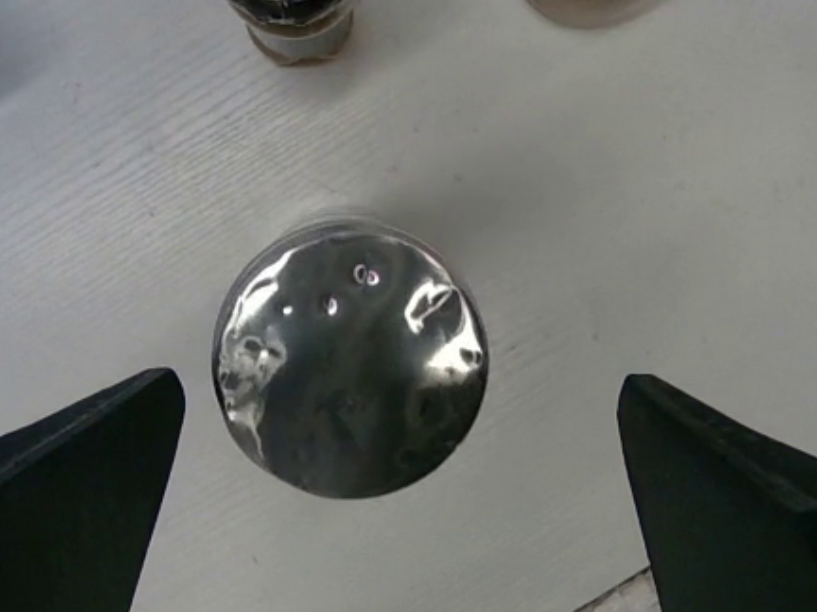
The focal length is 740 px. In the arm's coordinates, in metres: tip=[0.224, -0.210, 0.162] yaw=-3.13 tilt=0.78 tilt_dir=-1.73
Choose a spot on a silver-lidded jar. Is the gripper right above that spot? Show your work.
Silver-lidded jar: pixel (350, 386)
Going straight down, the gripper lands at: (400, 387)
Error right in the picture: about -0.010 m
Error up in the picture: about 0.001 m
Picture right, in the arm's axes = (cos(yaw), sin(yaw)) = (cos(-3.13), sin(-3.13)) = (-1.000, -0.012)
Picture up, in the arm's axes = (-sin(yaw), cos(yaw)) = (0.012, -1.000)
Move = error right * picture right + error up * picture up = -0.010 * (-1.000, -0.012) + 0.001 * (0.012, -1.000) = (0.010, -0.001) m
Target = tip + move = (0.224, -0.210) + (0.010, -0.001) = (0.234, -0.211) m
Length of the move = sqrt(0.010^2 + (-0.001)^2) = 0.010 m
Lined up (within 0.02 m)? 0.010 < 0.02, so yes
